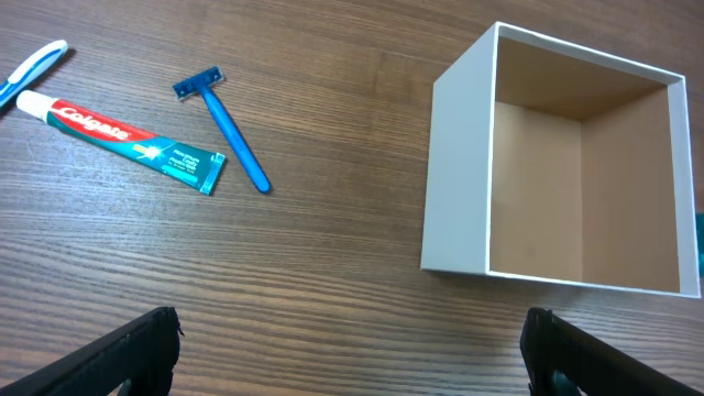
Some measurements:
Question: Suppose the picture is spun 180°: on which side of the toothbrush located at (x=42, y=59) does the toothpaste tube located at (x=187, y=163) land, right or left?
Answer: left

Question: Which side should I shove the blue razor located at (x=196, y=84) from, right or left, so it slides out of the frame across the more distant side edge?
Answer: left

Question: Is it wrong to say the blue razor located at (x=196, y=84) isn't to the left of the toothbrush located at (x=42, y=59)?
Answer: no

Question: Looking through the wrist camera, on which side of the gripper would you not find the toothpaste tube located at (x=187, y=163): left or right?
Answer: right

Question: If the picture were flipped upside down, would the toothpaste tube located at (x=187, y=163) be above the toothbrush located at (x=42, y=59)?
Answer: yes

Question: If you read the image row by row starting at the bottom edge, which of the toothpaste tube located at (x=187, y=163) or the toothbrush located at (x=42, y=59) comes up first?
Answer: the toothpaste tube

